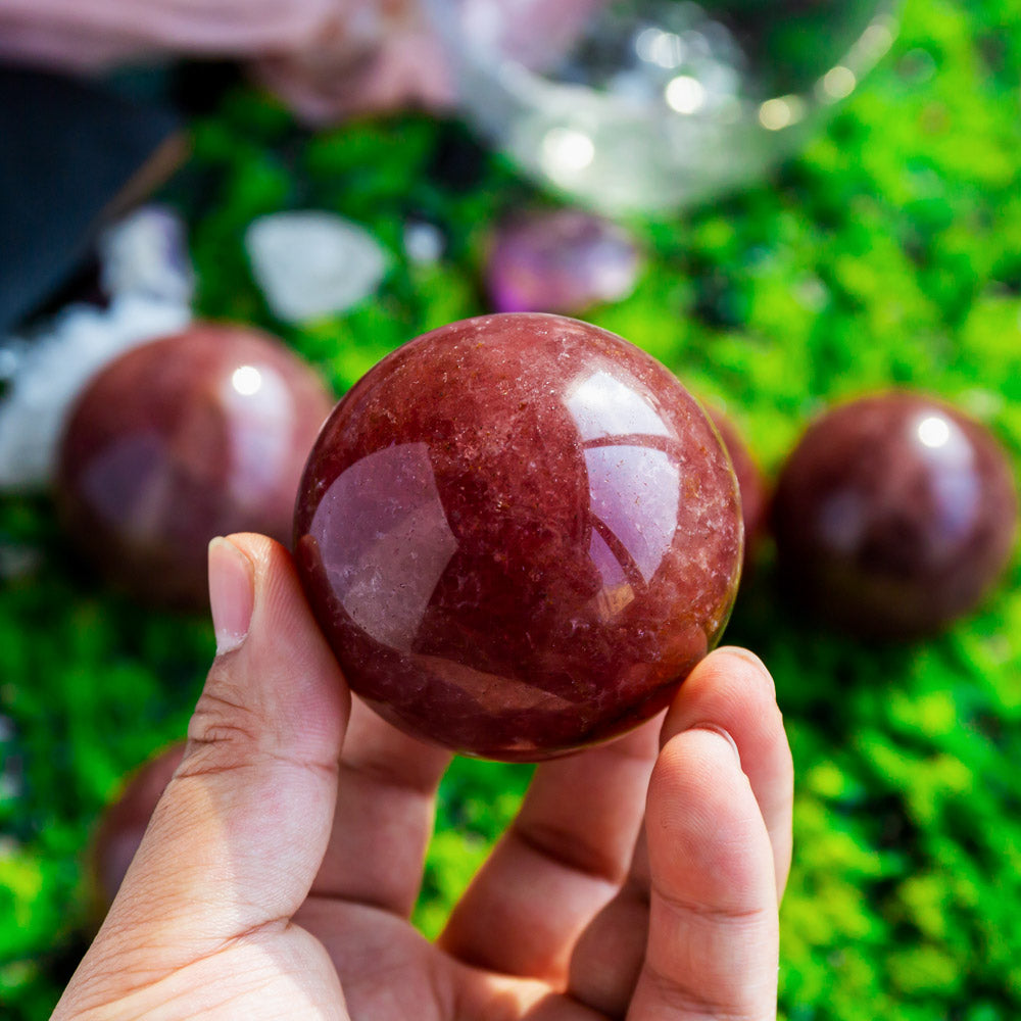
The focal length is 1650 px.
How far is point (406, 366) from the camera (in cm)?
22.1
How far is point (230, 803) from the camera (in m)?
0.219
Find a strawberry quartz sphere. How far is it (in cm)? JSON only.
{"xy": [519, 537], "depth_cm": 20.9}
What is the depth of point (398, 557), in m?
0.211
